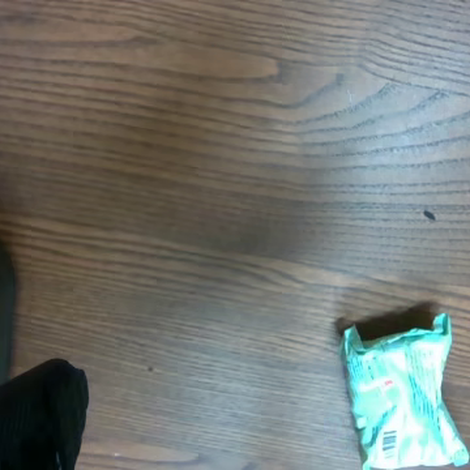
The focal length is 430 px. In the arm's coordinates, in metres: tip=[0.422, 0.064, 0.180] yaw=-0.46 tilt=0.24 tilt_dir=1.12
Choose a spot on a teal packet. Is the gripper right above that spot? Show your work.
Teal packet: pixel (407, 432)
Where the gripper would land: (283, 228)
Error right in the picture ~ 0.085 m
Error up in the picture ~ -0.134 m
Picture right, in the arm's axes = (cos(yaw), sin(yaw)) = (cos(-0.46), sin(-0.46)) = (0.896, -0.444)
Picture up, in the arm's axes = (-sin(yaw), cos(yaw)) = (0.444, 0.896)
Move = error right * picture right + error up * picture up = 0.085 * (0.896, -0.444) + (-0.134) * (0.444, 0.896) = (0.017, -0.158) m
Goal = tip + move = (0.422, 0.064) + (0.017, -0.158) = (0.439, -0.094) m
Distance to move = sqrt(0.017**2 + (-0.158)**2) = 0.159 m
Lined up (within 0.02 m)? 0.159 >= 0.02, so no
